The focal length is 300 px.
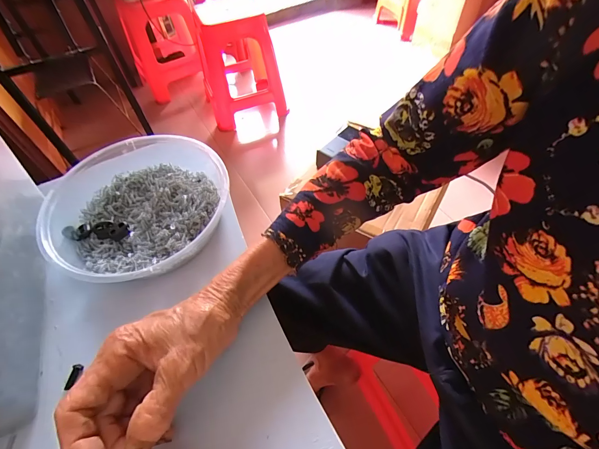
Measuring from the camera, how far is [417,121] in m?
0.277

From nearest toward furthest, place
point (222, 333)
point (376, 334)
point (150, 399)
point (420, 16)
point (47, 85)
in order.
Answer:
point (150, 399) → point (222, 333) → point (376, 334) → point (47, 85) → point (420, 16)

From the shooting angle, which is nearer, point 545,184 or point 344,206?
point 545,184

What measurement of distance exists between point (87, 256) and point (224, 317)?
18.3 cm

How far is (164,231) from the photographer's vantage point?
323mm

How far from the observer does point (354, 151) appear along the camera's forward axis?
1.043 feet

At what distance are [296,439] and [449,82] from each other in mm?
303

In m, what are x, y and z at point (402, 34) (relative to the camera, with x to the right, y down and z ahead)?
(0.713, -1.314, 2.107)

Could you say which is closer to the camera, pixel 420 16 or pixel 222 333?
pixel 222 333

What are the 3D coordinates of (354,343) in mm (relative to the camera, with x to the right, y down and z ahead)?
(83, 178, 456)

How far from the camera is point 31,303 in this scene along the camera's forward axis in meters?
0.278

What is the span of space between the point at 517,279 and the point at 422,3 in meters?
2.165

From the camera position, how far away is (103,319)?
29.4cm

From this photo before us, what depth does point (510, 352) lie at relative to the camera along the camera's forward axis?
266 millimetres

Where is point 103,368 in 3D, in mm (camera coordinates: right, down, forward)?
(-125, 92, 194)

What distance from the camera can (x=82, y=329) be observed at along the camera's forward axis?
11.21 inches

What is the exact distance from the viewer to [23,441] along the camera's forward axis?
0.234 meters

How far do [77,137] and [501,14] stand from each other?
5.683 feet

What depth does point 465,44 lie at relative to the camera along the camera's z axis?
0.247 m

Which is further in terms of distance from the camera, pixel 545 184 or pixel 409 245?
pixel 409 245

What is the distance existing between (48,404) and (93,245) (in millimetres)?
144

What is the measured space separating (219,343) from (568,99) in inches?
11.32

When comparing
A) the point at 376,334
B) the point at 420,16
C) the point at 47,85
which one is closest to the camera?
the point at 376,334
